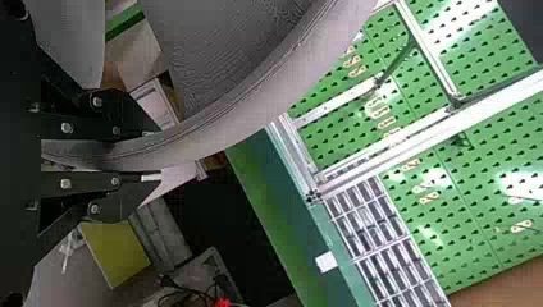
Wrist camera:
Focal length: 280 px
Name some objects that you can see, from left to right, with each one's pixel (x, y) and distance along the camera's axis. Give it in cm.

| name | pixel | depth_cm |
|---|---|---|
| small metal bracket | [313, 198] | 36.2 |
| green perforated metal panel | [470, 204] | 108.9 |

